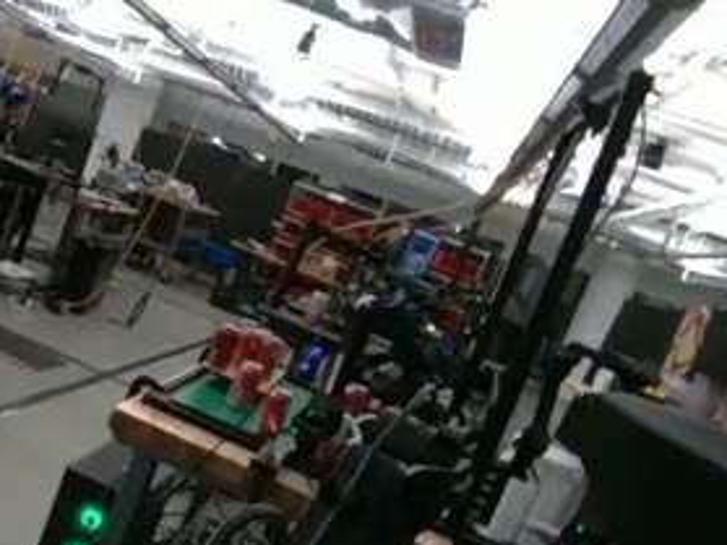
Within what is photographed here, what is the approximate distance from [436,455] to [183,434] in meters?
1.246

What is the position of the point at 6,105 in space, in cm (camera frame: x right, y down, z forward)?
(-246.1, -116.1, 553.4)

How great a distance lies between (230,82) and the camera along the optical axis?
5.619 m

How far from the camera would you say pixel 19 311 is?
5.160 meters

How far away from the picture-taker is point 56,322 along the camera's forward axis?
17.182 feet

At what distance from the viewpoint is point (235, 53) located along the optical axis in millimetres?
5672

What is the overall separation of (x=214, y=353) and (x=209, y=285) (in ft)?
12.464

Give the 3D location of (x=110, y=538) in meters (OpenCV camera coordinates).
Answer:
(-0.637, 0.673, 2.047)

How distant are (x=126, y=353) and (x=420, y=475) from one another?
16.007 feet

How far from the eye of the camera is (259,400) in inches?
83.24

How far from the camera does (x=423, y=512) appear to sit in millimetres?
604

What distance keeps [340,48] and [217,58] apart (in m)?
0.823

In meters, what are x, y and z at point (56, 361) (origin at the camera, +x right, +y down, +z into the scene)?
(-1.748, 0.505, 4.591)

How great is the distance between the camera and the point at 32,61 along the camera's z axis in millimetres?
5575

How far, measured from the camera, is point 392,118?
5734mm

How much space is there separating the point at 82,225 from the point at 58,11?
1.446m

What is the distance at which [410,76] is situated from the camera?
5670 millimetres
